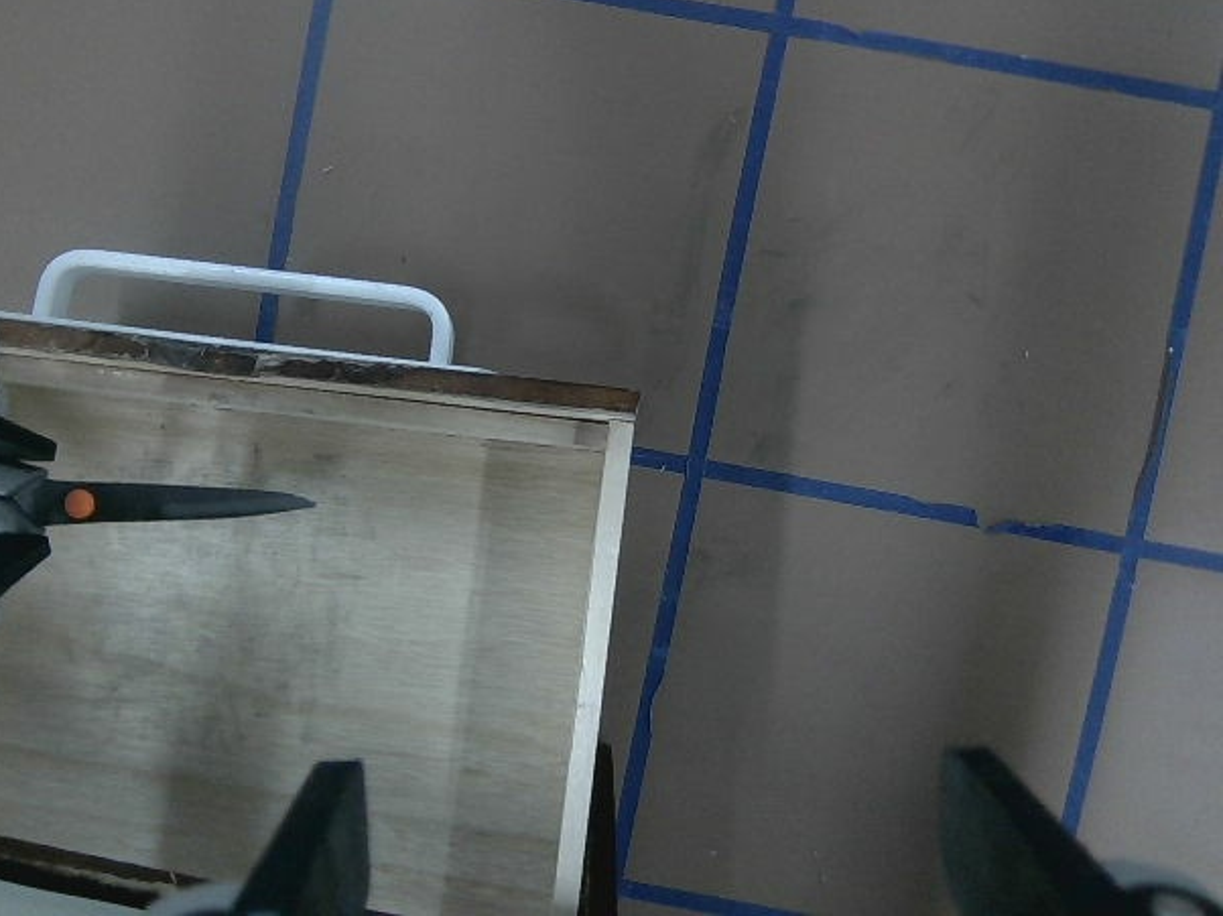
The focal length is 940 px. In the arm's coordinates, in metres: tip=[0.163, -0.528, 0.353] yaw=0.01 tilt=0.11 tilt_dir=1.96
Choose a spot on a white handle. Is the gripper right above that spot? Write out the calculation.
White handle: pixel (59, 277)
Spot straight below the gripper: (627, 538)
Gap right in the picture ~ -0.228 m
Gap up in the picture ~ 0.125 m
Picture right, in the arm's axes = (cos(yaw), sin(yaw)) = (cos(0.01), sin(0.01)) = (1.000, 0.010)
Picture up, in the arm's axes = (-sin(yaw), cos(yaw)) = (-0.010, 1.000)
Move = gap right * picture right + gap up * picture up = -0.228 * (1.000, 0.010) + 0.125 * (-0.010, 1.000) = (-0.229, 0.123) m
Goal = tip + move = (0.163, -0.528) + (-0.229, 0.123) = (-0.066, -0.405) m
Length of the move = sqrt((-0.229)**2 + 0.123**2) = 0.260 m
Lined up (within 0.02 m)? 0.260 >= 0.02, so no
